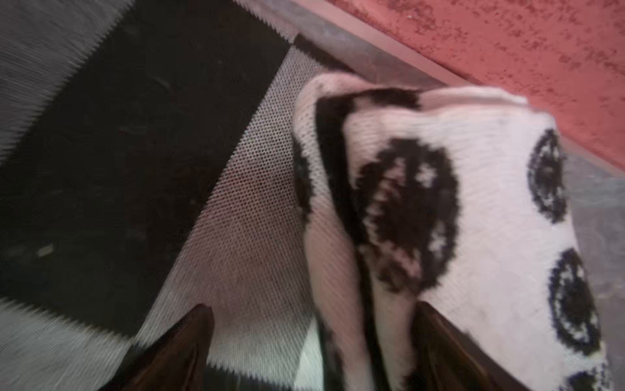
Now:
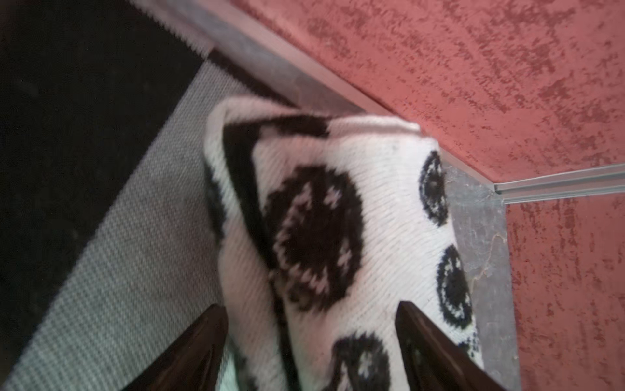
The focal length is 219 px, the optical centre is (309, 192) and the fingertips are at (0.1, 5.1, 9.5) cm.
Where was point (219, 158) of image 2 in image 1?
[309, 134]
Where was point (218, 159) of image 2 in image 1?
[308, 134]
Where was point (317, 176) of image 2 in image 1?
[410, 150]
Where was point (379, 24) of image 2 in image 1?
out of view
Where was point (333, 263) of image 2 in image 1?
[425, 247]
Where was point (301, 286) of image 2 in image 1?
[394, 265]
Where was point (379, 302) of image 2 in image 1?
[475, 300]
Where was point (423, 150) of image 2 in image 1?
[535, 128]
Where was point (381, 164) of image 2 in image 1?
[483, 141]
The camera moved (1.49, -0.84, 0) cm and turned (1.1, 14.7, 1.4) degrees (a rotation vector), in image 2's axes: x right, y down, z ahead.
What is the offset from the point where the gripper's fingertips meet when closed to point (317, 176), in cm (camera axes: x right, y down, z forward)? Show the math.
Match in image 1: (410, 150)
Lens distortion: small
Corrected for the turn = (410, 150) rotated by (-1.1, -14.7, -1.4) degrees = (347, 156)
Shift in x = 347 - 317 = 30 px
Pixels from centre = 347 - 309 = 38 px
Depth = (focal length * move right - pixels from centre * move ahead) / shift = (219 * 1.49 - 38 * 0) / 30 = (326.31 - 0) / 30 = 326.31 / 30 = 10.9 cm
Right of the camera = (x - centre x) * depth / focal length = (317 - 309) * 10.9 / 219 = 0.4 cm
Down from the camera = (y - centre y) * depth / focal length = (176 - 192) * 10.9 / 219 = -0.8 cm
From the fingertips = (right, down, depth) - fingertips = (0.4, -0.8, 10.9) - (0.1, 5.1, 9.5) = (0.3, -5.9, 1.4) cm
If I closed now, would that point be between the fingertips? no
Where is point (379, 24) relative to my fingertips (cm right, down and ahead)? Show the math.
Match in image 1: out of view, so can't triangulate
Depth by eye ≈ 18.9 cm
Right of the camera ≈ 6.1 cm
Down from the camera ≈ -13.5 cm
From the fingertips = (right, down, depth) - fingertips = (6.1, -13.5, 18.9) - (0.1, 5.1, 9.5) = (6.0, -18.6, 9.4) cm
If I closed now, would that point be between the fingertips? no
